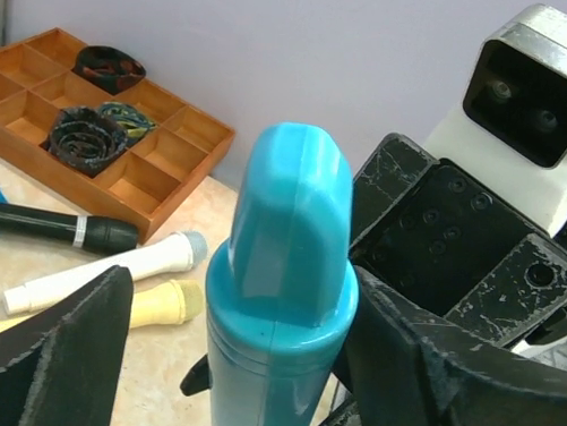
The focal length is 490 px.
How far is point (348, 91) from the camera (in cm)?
68.4
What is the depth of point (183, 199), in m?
0.69
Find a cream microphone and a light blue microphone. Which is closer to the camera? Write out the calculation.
Cream microphone: pixel (178, 252), depth ≈ 57.0 cm
Light blue microphone: pixel (281, 277), depth ≈ 8.5 cm
Compare the depths: 8.5 < 57.0
Closer to the camera: light blue microphone
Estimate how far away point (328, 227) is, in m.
0.08
